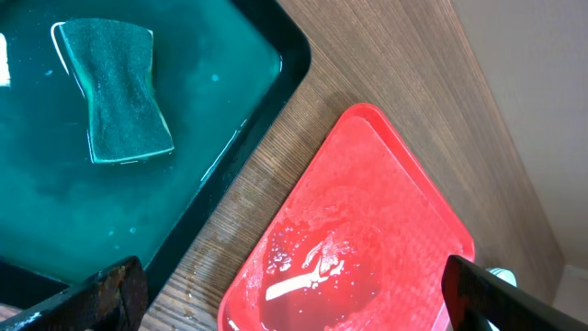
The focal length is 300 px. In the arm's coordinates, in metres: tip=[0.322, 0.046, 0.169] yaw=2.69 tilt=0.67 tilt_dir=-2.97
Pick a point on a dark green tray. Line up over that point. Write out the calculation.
Dark green tray: at (28, 288)
Going straight down, the gripper lands at: (175, 190)
Offset right in the image ≈ -0.093 m
Offset up in the image ≈ -0.054 m
Image right, in the arm's axes = (cos(yaw), sin(yaw)) = (cos(2.69), sin(2.69)) = (-0.900, 0.436)
Image up, in the arm's axes = (-sin(yaw), cos(yaw)) = (-0.436, -0.900)
Move = offset right * image right + offset up * image up = -0.093 * (-0.900, 0.436) + (-0.054) * (-0.436, -0.900) = (0.107, 0.008) m
New position = tip + move = (0.322, 0.046) + (0.107, 0.008) = (0.429, 0.054) m
Length of the move = sqrt(0.107^2 + 0.008^2) = 0.107 m
Lined up to begin with (within 0.02 m)? 0.107 >= 0.02, so no
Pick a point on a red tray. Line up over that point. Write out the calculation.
Red tray: at (342, 270)
Going straight down, the gripper lands at: (175, 190)
Offset right in the image ≈ 0.190 m
Offset up in the image ≈ -0.115 m
Image right, in the arm's axes = (cos(yaw), sin(yaw)) = (cos(2.69), sin(2.69)) = (-0.900, 0.436)
Image up, in the arm's axes = (-sin(yaw), cos(yaw)) = (-0.436, -0.900)
Move = offset right * image right + offset up * image up = 0.190 * (-0.900, 0.436) + (-0.115) * (-0.436, -0.900) = (-0.121, 0.186) m
New position = tip + move = (0.322, 0.046) + (-0.121, 0.186) = (0.201, 0.232) m
Length of the move = sqrt((-0.121)^2 + 0.186^2) = 0.222 m
Lined up to begin with (within 0.02 m)? 0.222 >= 0.02, so no
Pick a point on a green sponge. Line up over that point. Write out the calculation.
Green sponge: at (108, 45)
Going straight down, the gripper lands at: (175, 190)
Offset right in the image ≈ -0.044 m
Offset up in the image ≈ 0.101 m
Image right, in the arm's axes = (cos(yaw), sin(yaw)) = (cos(2.69), sin(2.69)) = (-0.900, 0.436)
Image up, in the arm's axes = (-sin(yaw), cos(yaw)) = (-0.436, -0.900)
Move = offset right * image right + offset up * image up = -0.044 * (-0.900, 0.436) + 0.101 * (-0.436, -0.900) = (-0.004, -0.110) m
New position = tip + move = (0.322, 0.046) + (-0.004, -0.110) = (0.318, -0.064) m
Length of the move = sqrt((-0.004)^2 + (-0.110)^2) = 0.110 m
Lined up to begin with (within 0.02 m)? 0.110 >= 0.02, so no
